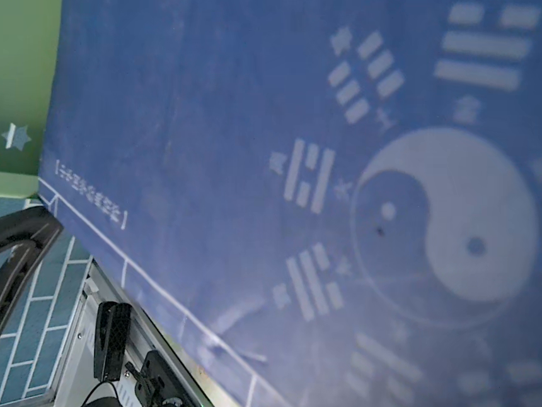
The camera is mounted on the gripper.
- What's the camera's distance to the spot at pixel (111,404)?
A: 825 mm B: 450 mm
- B
- What's the camera's distance to the spot at pixel (62,43)?
A: 143 mm B: 264 mm
- A
- What's the camera's distance to the spot at pixel (84,80)?
A: 234 mm B: 128 mm C: 427 mm
- B
- What's the camera's distance to the spot at pixel (51,194)?
A: 248 mm B: 146 mm C: 422 mm
- B
- What's the camera's distance to the spot at pixel (31,363)?
A: 356 mm B: 712 mm
- B
- What's the camera's distance to the spot at pixel (271,117)?
A: 48 mm B: 74 mm
- B
